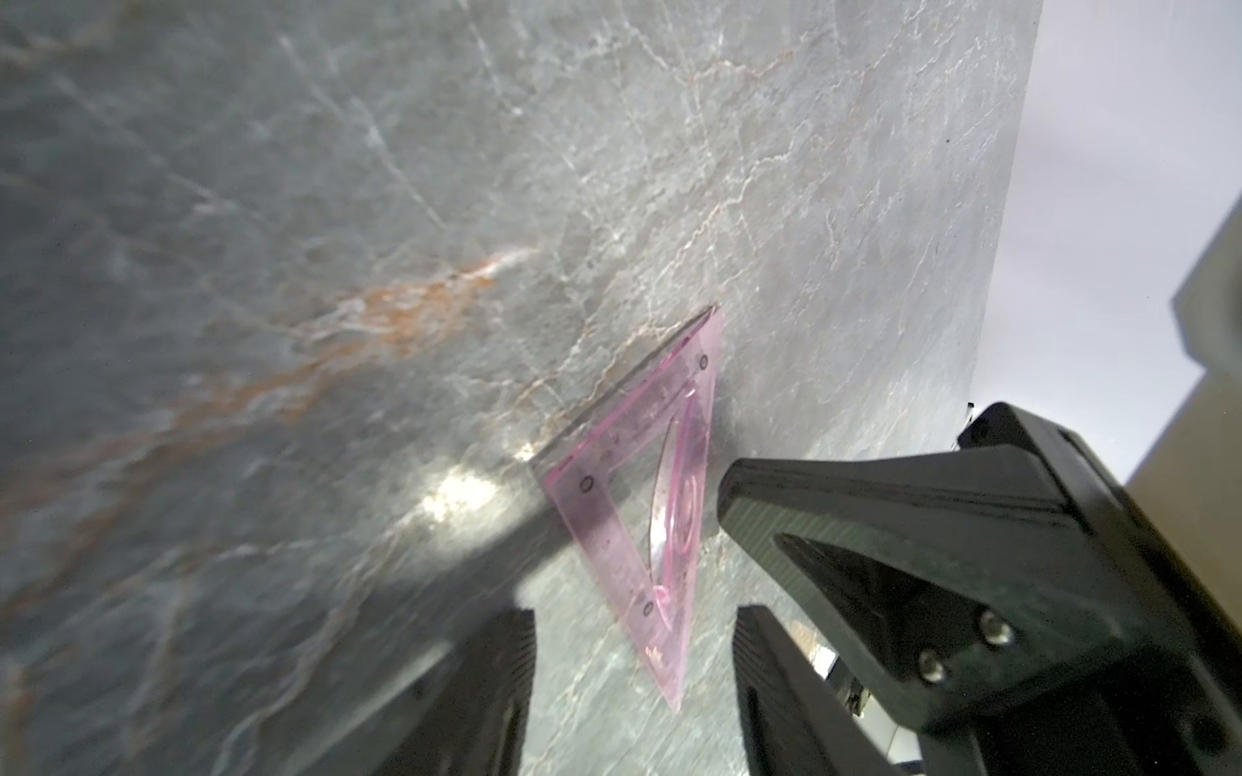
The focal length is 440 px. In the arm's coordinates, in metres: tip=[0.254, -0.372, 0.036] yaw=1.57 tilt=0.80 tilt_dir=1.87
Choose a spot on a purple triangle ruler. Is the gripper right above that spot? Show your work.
Purple triangle ruler: at (657, 405)
Where the gripper would land: (576, 589)
Error right in the image ~ 0.028 m
Error up in the image ~ 0.038 m
Image right, in the arm's axes = (cos(yaw), sin(yaw)) = (cos(1.57), sin(1.57)) = (0.001, 1.000)
Image up, in the arm's axes = (-sin(yaw), cos(yaw)) = (-1.000, 0.001)
Move = error right * image right + error up * image up = 0.028 * (0.001, 1.000) + 0.038 * (-1.000, 0.001) = (-0.038, 0.028) m
New position = tip + move = (0.254, -0.372) + (-0.038, 0.028) = (0.216, -0.344) m
Distance to move = sqrt((-0.038)**2 + 0.028**2) = 0.047 m
Lined up (within 0.02 m)? 0.047 >= 0.02, so no
